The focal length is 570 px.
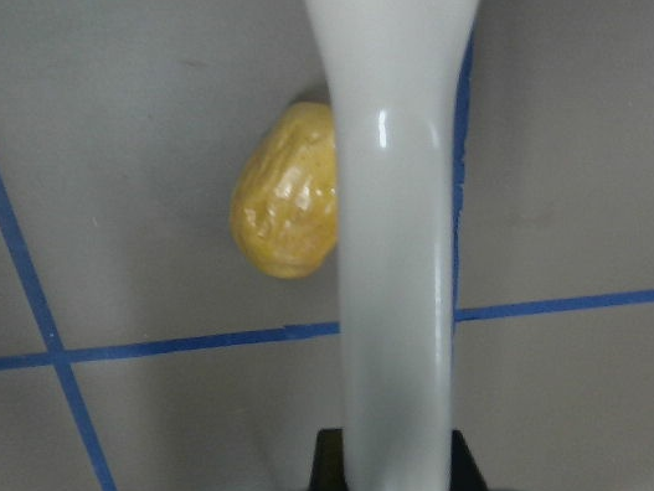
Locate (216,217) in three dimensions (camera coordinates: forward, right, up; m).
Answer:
(0.315, -0.060, 0.015)

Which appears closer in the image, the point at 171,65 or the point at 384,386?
the point at 384,386

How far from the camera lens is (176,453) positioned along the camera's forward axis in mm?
398

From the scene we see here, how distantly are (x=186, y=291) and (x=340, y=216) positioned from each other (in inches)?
9.39

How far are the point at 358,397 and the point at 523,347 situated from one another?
0.934 ft

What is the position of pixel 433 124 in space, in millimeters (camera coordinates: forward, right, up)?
(107, 20, 23)

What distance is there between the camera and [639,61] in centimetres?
28.7

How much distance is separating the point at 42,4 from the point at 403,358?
24.1 centimetres

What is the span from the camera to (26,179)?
0.982 ft

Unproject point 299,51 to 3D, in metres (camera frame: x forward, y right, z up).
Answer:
(0.276, -0.013, 0.093)

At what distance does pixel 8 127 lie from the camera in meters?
0.29

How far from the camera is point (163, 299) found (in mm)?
338

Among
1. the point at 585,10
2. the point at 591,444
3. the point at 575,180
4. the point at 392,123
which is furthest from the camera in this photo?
the point at 591,444

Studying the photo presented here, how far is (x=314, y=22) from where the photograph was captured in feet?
0.37

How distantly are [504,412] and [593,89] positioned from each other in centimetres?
22.7

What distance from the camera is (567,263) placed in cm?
34.3

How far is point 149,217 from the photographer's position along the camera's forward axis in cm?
31.3

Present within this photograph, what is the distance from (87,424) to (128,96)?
222 millimetres

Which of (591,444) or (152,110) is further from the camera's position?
(591,444)

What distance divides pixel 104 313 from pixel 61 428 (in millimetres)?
100

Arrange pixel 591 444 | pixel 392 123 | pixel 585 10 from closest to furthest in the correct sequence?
pixel 392 123
pixel 585 10
pixel 591 444

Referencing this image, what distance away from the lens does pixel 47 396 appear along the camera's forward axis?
367 millimetres

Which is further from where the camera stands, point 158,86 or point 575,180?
point 575,180
